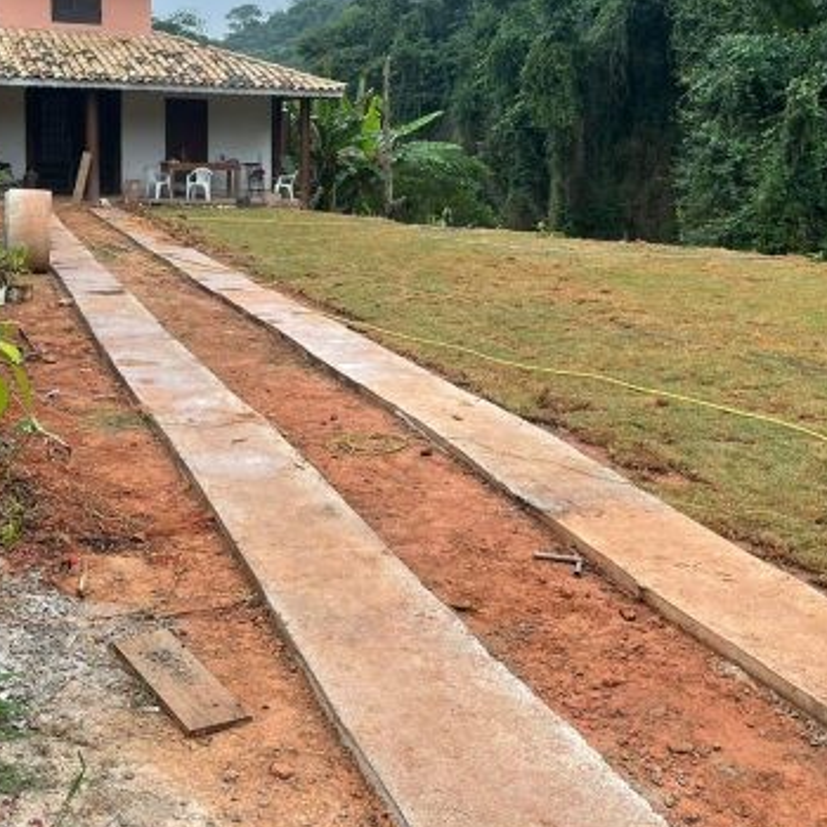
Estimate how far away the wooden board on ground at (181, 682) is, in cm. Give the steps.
Edges: (131, 633), (223, 729)
Physical size ≈ 37.3 cm
Size in pixels = √((223 - 131)² + (729 - 633)²) = 133 px
Focal length ≈ 1100 px
Distance from the camera = focal length × physical size / size in pixels = 1100 × 37.3 / 133 = 308.5 cm
